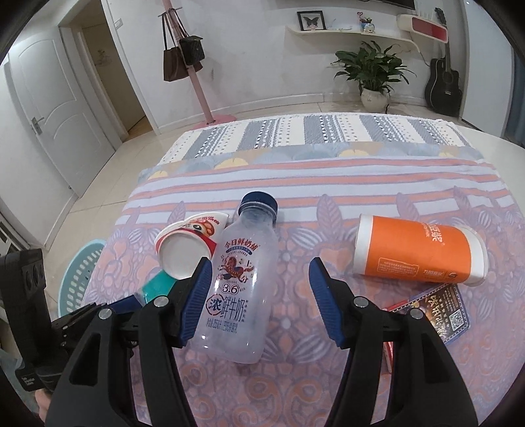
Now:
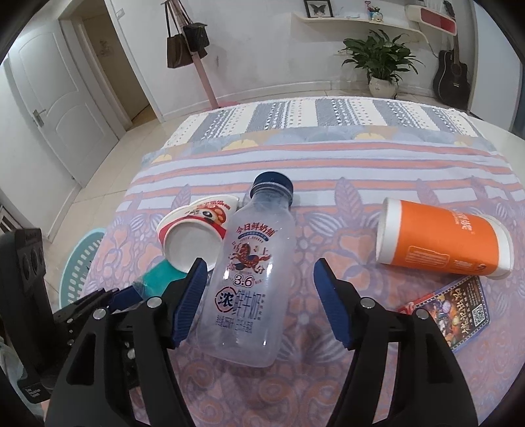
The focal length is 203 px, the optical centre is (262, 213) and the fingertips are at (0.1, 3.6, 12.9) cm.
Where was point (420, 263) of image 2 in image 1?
[392, 273]
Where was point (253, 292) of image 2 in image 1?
[238, 298]
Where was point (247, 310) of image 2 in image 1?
[233, 314]
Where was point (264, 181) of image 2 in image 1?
[250, 200]
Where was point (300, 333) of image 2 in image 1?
[283, 336]
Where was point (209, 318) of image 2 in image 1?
[202, 320]
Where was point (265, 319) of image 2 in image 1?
[250, 322]
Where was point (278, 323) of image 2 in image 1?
[262, 326]
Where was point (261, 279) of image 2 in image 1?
[245, 287]
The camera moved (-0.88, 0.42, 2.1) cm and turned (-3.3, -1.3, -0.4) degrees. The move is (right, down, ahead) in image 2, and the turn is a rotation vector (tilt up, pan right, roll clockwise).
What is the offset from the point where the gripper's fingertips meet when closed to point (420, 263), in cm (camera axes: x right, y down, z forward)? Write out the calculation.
Match in image 1: (392, 273)
Lens distortion: too large to triangulate
Estimated depth: about 10.8 cm
Right of the camera: about 11.2 cm
Down from the camera: about 3.5 cm
From the fingertips = (right, down, depth) - fingertips = (11.2, 3.5, 10.8) - (0.1, 3.6, 12.9) = (11.1, -0.1, -2.1) cm
Is that point where the fingertips would close? no
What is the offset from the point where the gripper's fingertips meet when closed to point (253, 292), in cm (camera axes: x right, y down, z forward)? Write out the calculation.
Match in image 1: (238, 298)
Lens distortion: too large to triangulate
Estimated depth: about 12.0 cm
Right of the camera: about -0.6 cm
Down from the camera: about 4.9 cm
From the fingertips = (right, down, depth) - fingertips = (-0.6, 4.9, 12.0) - (0.1, 3.6, 12.9) = (-0.7, 1.3, -0.9) cm
Is that point where the fingertips would close? yes
